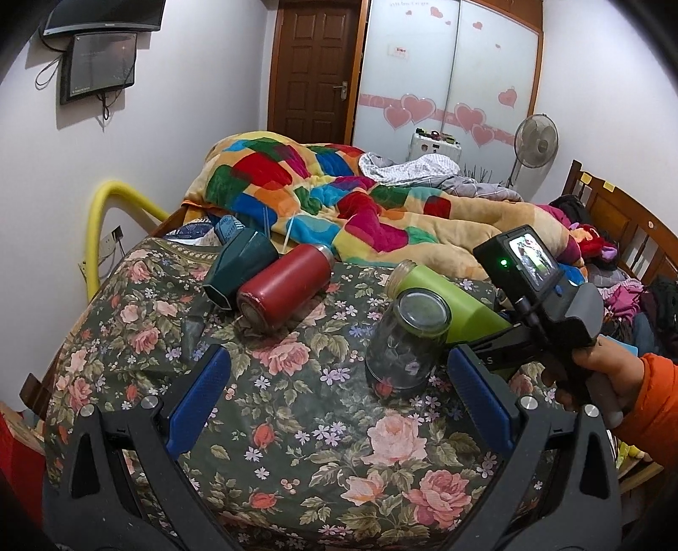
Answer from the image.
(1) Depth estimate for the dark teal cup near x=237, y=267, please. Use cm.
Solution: I'd estimate 27.3 cm.
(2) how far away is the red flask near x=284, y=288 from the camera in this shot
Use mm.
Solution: Maybe 263 mm.
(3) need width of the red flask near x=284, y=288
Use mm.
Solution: 56 mm or so.
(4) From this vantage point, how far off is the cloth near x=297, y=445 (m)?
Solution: Depth: 0.186 m.
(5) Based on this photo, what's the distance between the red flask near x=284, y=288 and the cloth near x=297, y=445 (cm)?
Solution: Best guess: 15.4 cm.
